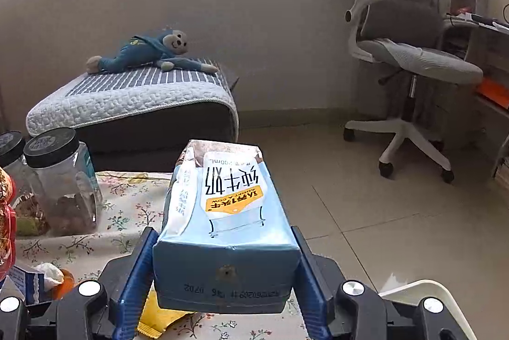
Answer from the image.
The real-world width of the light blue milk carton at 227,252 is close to 4.7cm.
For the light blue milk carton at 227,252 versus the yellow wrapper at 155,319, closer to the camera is the light blue milk carton.
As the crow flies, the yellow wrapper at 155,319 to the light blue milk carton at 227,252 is 25.0cm.
